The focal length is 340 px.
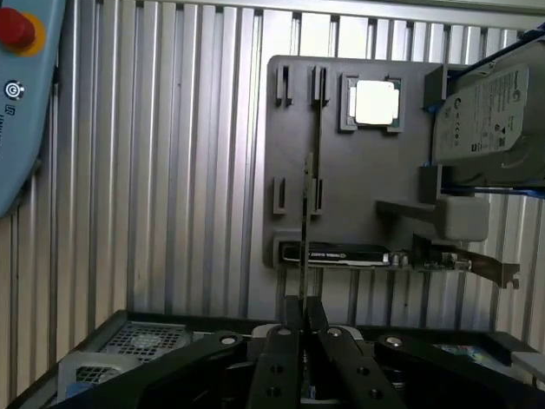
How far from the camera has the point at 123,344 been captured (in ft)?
1.00

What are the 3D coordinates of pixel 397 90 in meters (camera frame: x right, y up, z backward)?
(0.123, 0.112, -0.337)

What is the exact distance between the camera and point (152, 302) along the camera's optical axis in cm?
35.6

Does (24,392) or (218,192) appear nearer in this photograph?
(24,392)

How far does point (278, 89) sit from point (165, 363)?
0.29 m

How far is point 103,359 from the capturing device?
8.77 inches

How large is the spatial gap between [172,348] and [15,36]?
296 mm

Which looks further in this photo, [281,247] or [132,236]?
[132,236]

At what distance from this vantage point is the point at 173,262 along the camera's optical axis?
355 mm

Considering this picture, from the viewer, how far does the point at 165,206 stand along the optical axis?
351 mm

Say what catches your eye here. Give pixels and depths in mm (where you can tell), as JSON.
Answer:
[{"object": "ram", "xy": [307, 212]}, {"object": "gray holder", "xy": [360, 181], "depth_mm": 351}, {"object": "tabletop", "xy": [169, 168], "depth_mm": 350}]

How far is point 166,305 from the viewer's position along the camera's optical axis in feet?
1.17

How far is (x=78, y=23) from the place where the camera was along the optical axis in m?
0.34

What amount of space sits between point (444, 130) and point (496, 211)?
0.12 meters

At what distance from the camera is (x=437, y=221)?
22.7 cm

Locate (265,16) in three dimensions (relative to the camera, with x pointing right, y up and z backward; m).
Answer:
(-0.007, 0.191, -0.347)

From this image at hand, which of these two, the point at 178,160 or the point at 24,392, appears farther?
the point at 178,160

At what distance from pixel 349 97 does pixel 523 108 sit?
0.481ft
